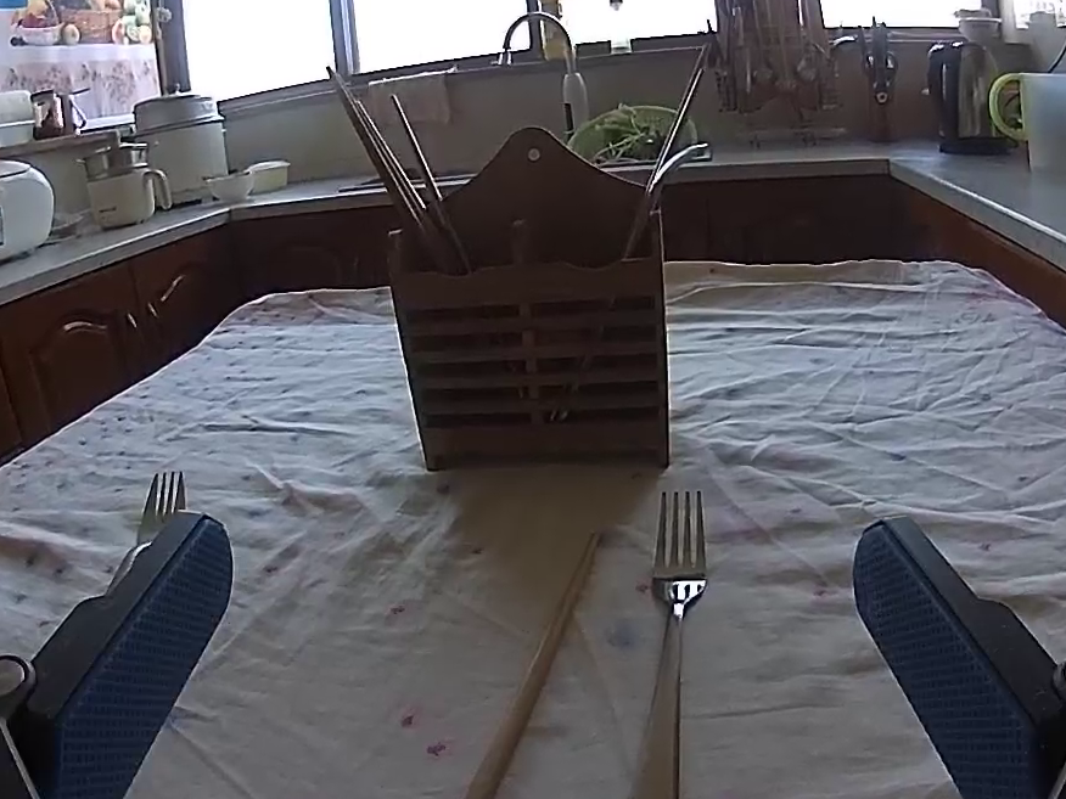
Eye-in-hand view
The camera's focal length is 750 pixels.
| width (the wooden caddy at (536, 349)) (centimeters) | 14.6 |
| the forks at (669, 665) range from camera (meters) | 0.252 |
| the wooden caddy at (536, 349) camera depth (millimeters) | 404 |
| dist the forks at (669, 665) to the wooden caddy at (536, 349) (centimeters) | 19.3 |
